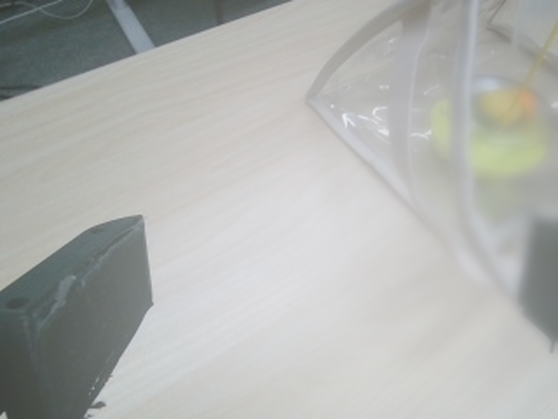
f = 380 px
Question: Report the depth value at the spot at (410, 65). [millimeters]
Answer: 195 millimetres, roughly.

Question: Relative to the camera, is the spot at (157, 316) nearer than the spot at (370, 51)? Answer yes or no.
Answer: Yes

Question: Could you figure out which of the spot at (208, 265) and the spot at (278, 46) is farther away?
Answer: I'd go with the spot at (278, 46).

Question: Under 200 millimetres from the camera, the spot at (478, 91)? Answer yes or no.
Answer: No

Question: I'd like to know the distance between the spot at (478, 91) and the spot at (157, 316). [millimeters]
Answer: approx 283 millimetres

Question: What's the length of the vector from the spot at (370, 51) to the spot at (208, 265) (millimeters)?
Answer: Best guess: 281 millimetres.

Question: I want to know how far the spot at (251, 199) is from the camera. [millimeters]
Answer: I'd estimate 302 millimetres.

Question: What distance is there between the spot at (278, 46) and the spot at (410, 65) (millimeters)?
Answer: Just about 239 millimetres.

